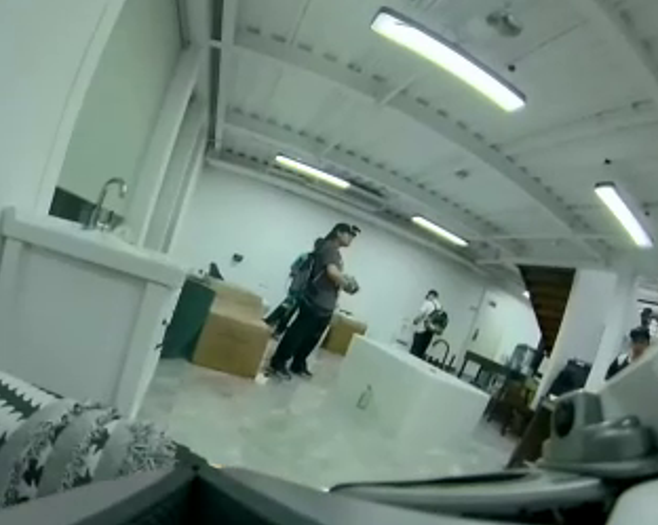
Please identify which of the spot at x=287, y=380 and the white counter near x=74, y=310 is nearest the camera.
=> white counter near x=74, y=310
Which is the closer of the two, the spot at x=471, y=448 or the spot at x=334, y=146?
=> spot at x=471, y=448
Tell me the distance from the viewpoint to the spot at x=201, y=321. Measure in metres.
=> 2.11
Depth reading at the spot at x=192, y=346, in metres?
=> 2.15
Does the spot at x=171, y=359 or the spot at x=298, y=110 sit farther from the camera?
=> spot at x=298, y=110
